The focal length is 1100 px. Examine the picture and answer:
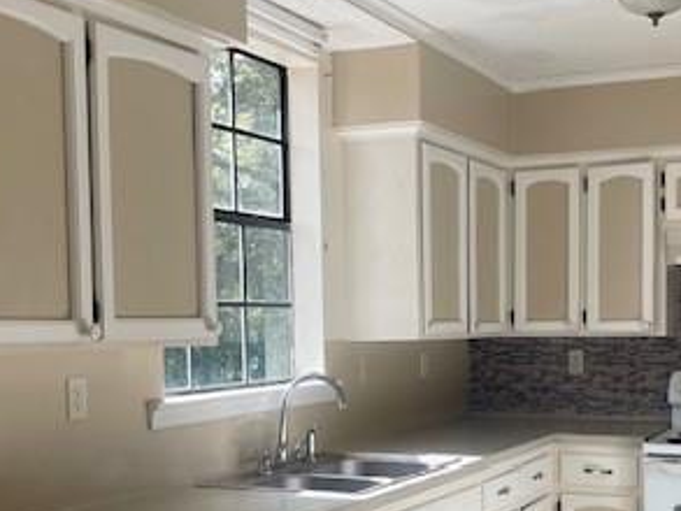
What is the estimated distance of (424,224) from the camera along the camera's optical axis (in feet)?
13.1

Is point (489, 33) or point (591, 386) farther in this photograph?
point (591, 386)

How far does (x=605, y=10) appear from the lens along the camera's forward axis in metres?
3.77

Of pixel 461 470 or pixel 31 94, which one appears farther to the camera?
pixel 461 470

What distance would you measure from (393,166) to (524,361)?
151cm

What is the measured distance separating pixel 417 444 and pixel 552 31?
1.59m

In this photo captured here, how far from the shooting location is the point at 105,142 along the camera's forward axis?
2.39m

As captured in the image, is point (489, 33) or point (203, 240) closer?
point (203, 240)

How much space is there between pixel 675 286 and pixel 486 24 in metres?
1.46

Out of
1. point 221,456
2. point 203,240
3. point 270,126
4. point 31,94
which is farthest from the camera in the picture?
point 270,126

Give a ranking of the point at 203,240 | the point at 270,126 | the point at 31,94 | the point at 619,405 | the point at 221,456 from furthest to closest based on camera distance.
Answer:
the point at 619,405 → the point at 270,126 → the point at 221,456 → the point at 203,240 → the point at 31,94

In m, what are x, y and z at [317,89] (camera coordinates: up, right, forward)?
(0.58, -0.08, 3.97)

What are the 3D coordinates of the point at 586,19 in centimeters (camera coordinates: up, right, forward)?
(82, 87, 389)

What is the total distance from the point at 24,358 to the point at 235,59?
4.93ft

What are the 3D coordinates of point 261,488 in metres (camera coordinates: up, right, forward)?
(-0.64, -0.22, 3.00)

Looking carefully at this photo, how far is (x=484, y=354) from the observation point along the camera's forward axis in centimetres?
518

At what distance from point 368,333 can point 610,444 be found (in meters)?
1.14

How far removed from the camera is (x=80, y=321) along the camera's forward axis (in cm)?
229

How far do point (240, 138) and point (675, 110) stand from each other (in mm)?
1932

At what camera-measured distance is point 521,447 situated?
3973 mm

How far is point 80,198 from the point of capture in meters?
2.31

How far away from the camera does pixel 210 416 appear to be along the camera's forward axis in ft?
10.4

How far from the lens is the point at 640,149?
4581mm
